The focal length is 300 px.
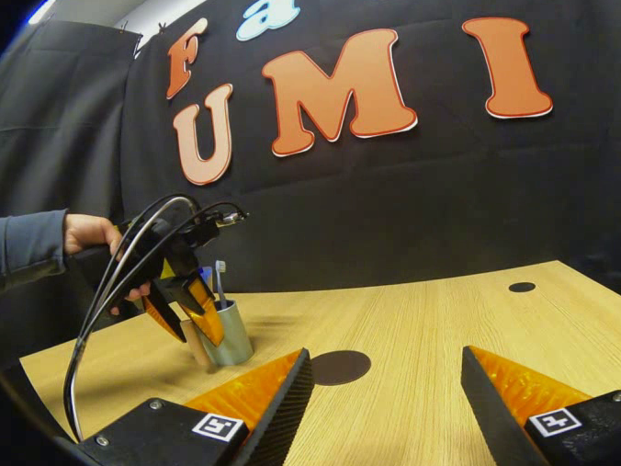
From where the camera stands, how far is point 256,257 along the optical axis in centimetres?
86.9

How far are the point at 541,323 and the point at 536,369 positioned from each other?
11.6cm

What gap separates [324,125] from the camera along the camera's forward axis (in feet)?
2.181

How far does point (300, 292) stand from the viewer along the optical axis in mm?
784

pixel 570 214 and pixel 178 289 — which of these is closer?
pixel 178 289

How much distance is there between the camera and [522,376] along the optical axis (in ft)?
0.293

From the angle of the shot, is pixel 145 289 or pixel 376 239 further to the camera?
pixel 376 239

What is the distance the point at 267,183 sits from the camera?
2.582ft

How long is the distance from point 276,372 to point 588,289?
0.498 metres

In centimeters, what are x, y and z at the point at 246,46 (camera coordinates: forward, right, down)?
(72.3, -24.1, -63.4)

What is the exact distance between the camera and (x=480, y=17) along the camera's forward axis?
16.19 inches

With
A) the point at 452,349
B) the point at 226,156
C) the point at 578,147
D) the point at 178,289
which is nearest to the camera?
the point at 452,349

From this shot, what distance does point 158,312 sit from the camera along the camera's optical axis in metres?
0.352

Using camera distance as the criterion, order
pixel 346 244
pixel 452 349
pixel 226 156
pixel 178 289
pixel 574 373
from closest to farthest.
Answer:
pixel 574 373
pixel 452 349
pixel 178 289
pixel 346 244
pixel 226 156

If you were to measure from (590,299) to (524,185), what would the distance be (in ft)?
1.020

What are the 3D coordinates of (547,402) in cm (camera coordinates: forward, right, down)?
(6.5, 8.2, 7.6)

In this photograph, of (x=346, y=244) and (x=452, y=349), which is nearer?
(x=452, y=349)

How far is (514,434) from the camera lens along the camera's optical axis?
0.182 ft

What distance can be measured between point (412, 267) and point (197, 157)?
764 mm

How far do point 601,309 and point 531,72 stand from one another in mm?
549

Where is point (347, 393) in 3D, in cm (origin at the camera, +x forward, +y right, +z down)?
(27.3, 2.9, 19.6)

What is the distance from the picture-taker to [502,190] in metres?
0.510

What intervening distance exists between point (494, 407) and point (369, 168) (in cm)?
61.8
